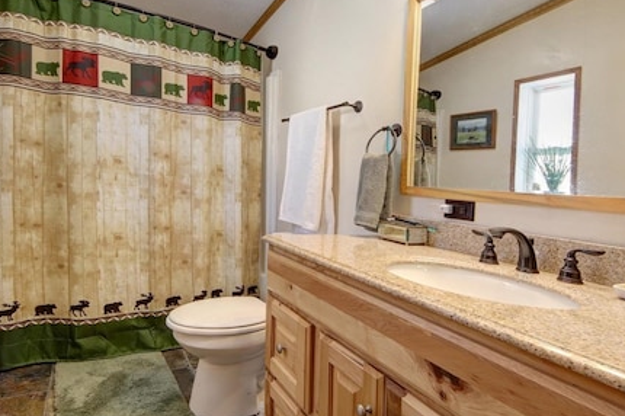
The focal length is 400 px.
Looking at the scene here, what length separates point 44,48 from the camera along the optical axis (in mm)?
2091

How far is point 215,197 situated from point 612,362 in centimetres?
232

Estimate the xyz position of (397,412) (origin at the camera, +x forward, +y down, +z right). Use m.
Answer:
(0.78, 0.41, 0.17)

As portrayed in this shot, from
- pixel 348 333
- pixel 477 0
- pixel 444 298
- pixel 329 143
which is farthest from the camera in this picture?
pixel 329 143

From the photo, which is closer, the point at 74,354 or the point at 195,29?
the point at 74,354

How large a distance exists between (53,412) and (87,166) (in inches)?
49.0

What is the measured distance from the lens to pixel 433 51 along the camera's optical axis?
1.49 metres

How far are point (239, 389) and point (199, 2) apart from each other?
2.26m

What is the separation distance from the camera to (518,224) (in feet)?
3.89

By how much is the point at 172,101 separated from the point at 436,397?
224 cm

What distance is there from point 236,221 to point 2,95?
140 centimetres

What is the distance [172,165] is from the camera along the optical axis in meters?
2.42

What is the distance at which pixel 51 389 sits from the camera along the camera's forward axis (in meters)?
1.81

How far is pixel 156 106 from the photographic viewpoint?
2.37 metres

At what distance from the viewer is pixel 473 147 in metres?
1.34

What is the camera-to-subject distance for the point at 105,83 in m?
2.21

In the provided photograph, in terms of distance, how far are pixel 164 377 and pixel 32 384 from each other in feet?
2.08

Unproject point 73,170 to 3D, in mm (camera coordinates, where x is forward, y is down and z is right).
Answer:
(2116, -197, -1299)

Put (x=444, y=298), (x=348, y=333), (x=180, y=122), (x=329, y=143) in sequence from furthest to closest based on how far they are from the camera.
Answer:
1. (x=180, y=122)
2. (x=329, y=143)
3. (x=348, y=333)
4. (x=444, y=298)

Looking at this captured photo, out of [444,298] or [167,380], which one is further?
[167,380]

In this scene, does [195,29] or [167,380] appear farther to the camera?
[195,29]

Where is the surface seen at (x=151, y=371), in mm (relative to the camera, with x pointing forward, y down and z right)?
(2073, 893, -879)

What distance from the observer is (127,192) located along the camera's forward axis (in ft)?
7.45
